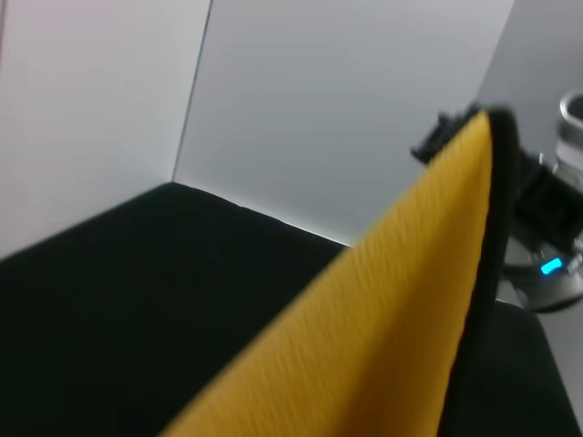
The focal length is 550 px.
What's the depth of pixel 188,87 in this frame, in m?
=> It's 0.821 metres away.
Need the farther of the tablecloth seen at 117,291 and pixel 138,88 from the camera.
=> Looks like pixel 138,88.
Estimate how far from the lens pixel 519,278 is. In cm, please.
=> It's 45.8 centimetres away.
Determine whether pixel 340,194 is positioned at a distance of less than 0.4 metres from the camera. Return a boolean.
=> false
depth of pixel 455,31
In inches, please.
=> I'd estimate 29.3 inches.
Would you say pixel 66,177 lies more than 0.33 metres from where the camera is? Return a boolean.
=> true
